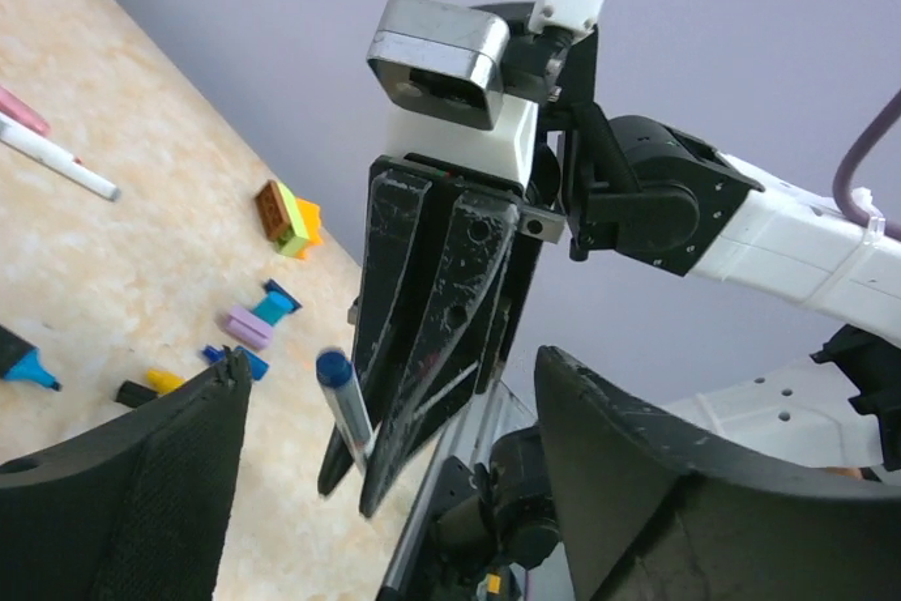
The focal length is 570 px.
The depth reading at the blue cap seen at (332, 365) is 15.8 cm.
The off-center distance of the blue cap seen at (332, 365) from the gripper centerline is 1.8 cm to the left.
